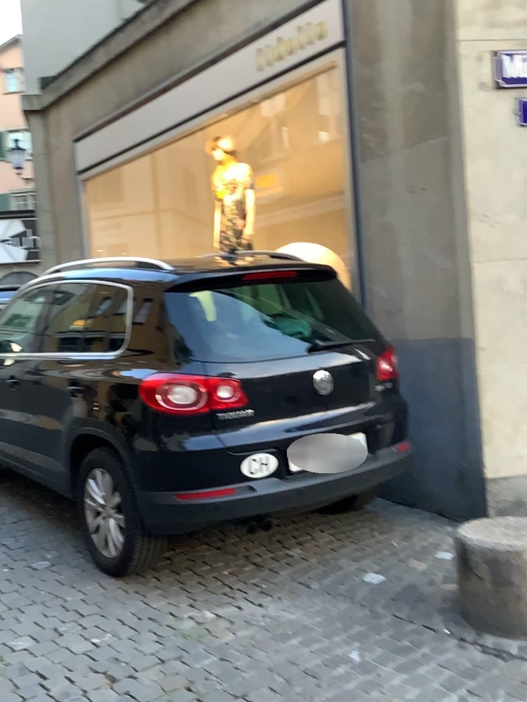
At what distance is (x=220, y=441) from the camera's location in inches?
148

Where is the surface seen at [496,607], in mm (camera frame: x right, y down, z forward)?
(980, 1080, 3432)

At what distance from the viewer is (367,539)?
4568mm

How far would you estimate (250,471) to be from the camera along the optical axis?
12.5 ft

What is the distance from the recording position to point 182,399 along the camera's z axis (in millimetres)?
3793

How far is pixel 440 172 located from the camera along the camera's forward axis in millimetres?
4755

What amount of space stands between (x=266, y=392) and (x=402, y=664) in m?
1.39

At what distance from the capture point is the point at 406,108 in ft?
16.5

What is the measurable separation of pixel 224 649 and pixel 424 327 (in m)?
2.46

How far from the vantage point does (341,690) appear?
2.95 meters

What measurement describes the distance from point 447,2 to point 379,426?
7.94ft

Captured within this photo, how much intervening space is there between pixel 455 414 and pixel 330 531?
3.31 ft

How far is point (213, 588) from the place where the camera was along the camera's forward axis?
3.91 metres

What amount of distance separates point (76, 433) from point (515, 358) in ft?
8.27

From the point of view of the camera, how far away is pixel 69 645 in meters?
3.28

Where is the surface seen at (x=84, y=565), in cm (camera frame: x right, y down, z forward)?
(-95, 114, 423)

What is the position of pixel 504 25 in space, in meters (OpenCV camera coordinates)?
(1.35, -1.82, 4.55)
